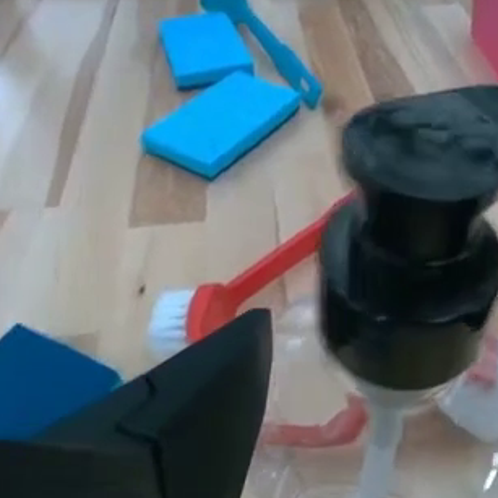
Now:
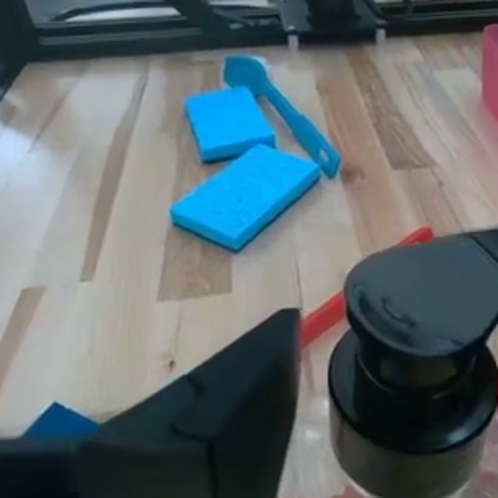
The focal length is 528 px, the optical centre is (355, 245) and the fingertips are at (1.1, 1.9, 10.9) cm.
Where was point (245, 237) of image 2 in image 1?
[221, 165]
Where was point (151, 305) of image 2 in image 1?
[121, 231]
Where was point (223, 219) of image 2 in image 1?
[197, 146]
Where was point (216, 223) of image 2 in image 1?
[190, 150]
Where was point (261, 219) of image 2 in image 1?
[238, 148]
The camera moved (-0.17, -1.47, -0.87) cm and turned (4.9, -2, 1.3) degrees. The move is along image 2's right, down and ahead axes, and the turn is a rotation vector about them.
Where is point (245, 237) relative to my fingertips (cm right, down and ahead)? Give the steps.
Match in image 1: (221, 165)
Lens distortion: small
Without the rotation = (221, 165) rotated by (-4.9, 2, -1.3) degrees = (240, 214)
Shift in y = 214 - 237 = -23 px
Pixels from centre = 214 - 245 = -31 px
Depth = (focal length × move down - pixels from centre × move ahead) / shift = (528 × (-1.47) - (-31) × (-0.87)) / (-23) = (-776.16 - 26.97) / (-23) = -803.13 / (-23) = 34.9 cm
Right of the camera = (x - centre x) × depth / focal length = (245 - 355) × 34.9 / 528 = -7.3 cm
Down from the camera = (y - centre y) × depth / focal length = (237 - 245) × 34.9 / 528 = -0.5 cm
From the fingertips = (right, down, depth) - fingertips = (-7.3, -0.5, 34.9) - (1.1, 1.9, 10.9) = (-8.4, -2.4, 24.0) cm
Between the fingers? no
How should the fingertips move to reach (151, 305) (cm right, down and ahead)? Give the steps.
Match in image 1: (121, 231)
Lens distortion: small
Without the rotation = (121, 231) rotated by (-4.9, 2, -1.3) degrees = (143, 281)
Shift in y = 281 - 305 = -24 px
Pixels from centre = 281 - 245 = 36 px
Depth = (focal length × move down - pixels from centre × move ahead) / shift = (528 × (-1.47) - 36 × (-0.87)) / (-24) = (-776.16 - (-31.32)) / (-24) = -744.84 / (-24) = 31.0 cm
Right of the camera = (x - centre x) × depth / focal length = (151 - 355) × 31.0 / 528 = -12.0 cm
Down from the camera = (y - centre y) × depth / focal length = (305 - 245) × 31.0 / 528 = 3.5 cm
From the fingertips = (right, down, depth) - fingertips = (-12.0, 3.5, 31.0) - (1.1, 1.9, 10.9) = (-13.1, 1.6, 20.1) cm
Between the fingers? no
